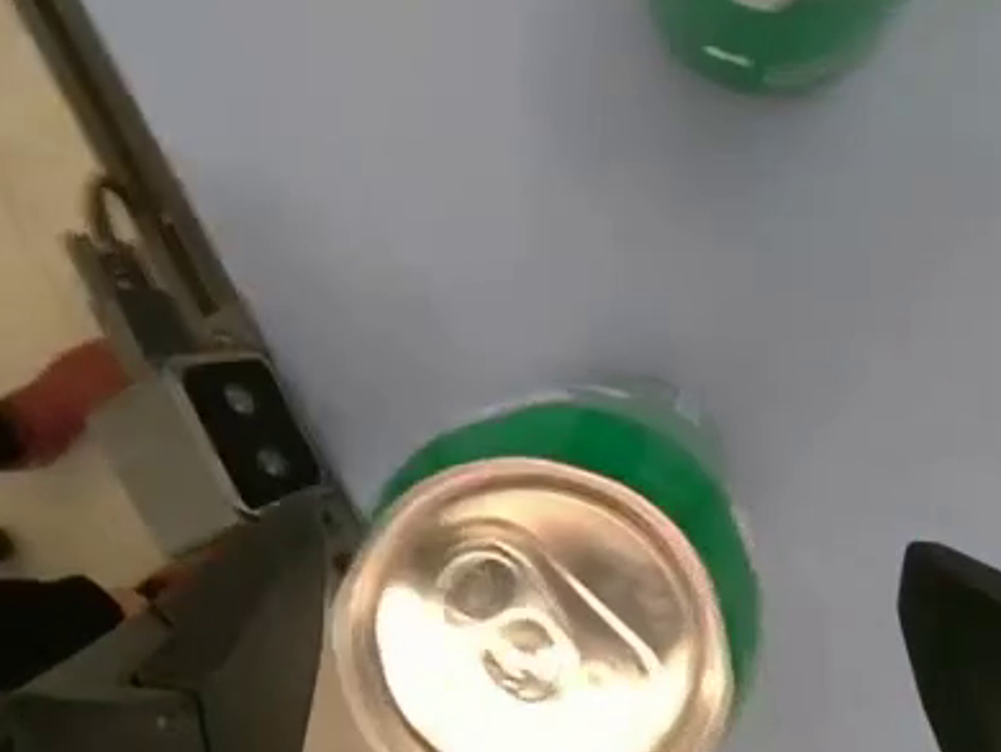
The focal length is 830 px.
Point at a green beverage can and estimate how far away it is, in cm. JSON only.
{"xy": [768, 32], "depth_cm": 16.6}
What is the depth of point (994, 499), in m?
0.202
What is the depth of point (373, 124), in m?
0.217
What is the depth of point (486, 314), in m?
0.218
